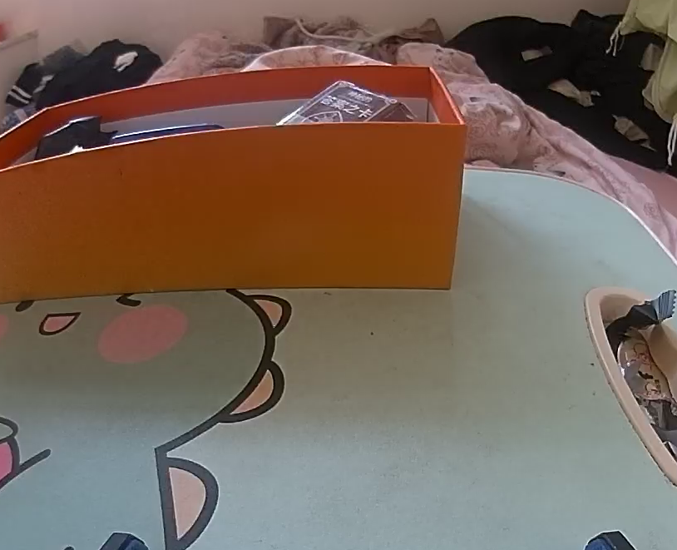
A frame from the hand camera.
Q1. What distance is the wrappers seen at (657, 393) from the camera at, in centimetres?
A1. approximately 16.6 cm

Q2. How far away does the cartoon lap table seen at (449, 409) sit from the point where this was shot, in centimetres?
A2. approximately 15.8 cm

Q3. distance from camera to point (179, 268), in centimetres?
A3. approximately 20.9 cm

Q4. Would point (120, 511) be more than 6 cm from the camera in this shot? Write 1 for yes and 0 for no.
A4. 1

